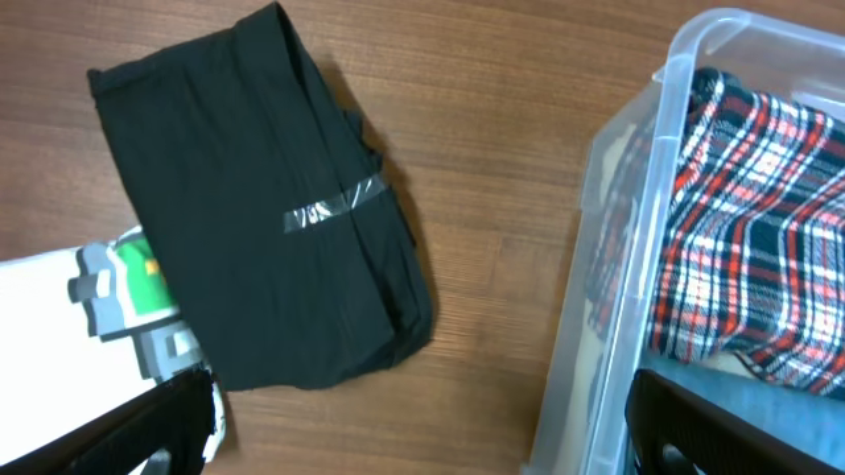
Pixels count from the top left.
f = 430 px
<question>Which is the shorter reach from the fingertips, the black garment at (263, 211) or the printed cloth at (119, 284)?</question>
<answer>black garment</answer>
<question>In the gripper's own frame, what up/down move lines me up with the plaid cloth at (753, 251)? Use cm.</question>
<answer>down by 5.2</answer>
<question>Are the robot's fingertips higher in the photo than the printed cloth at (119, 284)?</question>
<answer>no</answer>
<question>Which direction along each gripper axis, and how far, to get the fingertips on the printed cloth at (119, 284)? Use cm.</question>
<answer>left by 20.8, down by 8.4, forward by 17.6</answer>
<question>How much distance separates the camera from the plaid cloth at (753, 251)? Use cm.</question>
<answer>26.5</answer>
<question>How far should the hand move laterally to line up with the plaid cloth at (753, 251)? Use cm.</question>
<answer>right by 20.6</answer>
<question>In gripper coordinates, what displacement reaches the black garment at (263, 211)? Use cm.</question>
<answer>left by 10.7, down by 3.8, forward by 19.4</answer>
